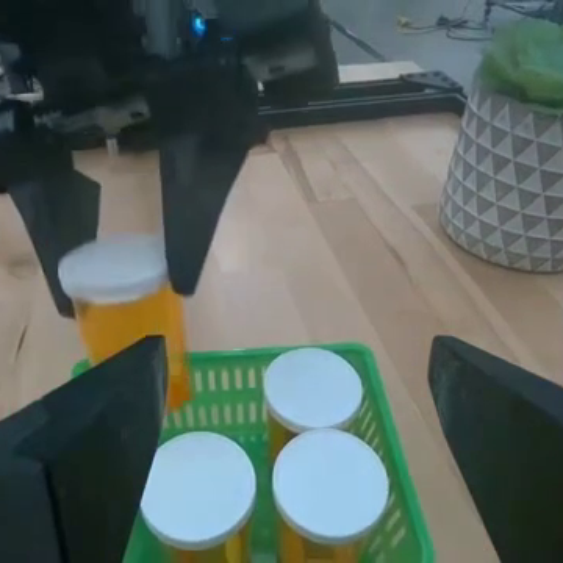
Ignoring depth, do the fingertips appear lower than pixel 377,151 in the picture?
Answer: yes
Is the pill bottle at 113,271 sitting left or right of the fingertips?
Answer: left
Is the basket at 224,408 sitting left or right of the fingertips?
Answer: left
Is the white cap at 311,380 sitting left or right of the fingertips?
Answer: right
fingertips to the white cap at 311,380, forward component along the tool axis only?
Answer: 106 mm
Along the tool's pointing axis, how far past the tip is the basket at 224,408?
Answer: 142 mm
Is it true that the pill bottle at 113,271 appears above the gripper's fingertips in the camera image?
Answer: yes
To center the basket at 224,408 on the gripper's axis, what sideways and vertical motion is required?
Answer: left by 28 mm and down by 109 mm
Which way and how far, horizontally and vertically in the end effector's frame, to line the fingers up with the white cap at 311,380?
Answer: right by 15 mm and down by 69 mm
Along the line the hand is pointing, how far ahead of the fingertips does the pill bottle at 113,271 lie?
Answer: 80 mm
